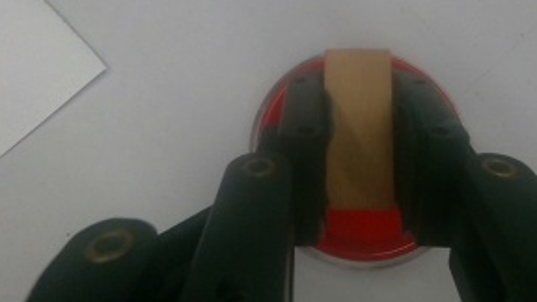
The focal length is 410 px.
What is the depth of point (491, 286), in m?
0.058
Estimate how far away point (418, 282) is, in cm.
14.3
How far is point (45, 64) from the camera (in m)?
0.161
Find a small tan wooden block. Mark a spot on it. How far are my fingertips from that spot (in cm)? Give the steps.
Where the fingertips would meet: at (355, 116), depth ≈ 11.2 cm
Small tan wooden block: at (358, 69), depth ≈ 10.2 cm
Forward = object depth − fingertip depth = 10.2 − 11.2 = -1.0 cm
Right of the fingertips ≈ 0.0 cm
Down from the fingertips ≈ -1.2 cm
Straight-line distance = √(forward² + right² + down²) = √((-1.0)² + 0.0² + (-1.2)²) = 1.6 cm
